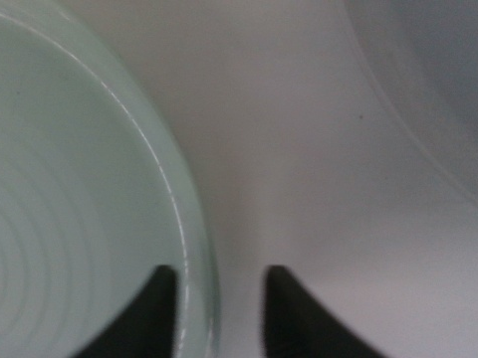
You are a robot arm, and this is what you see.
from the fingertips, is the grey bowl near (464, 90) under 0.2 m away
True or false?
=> true
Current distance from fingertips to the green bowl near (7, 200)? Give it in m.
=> 0.076 m
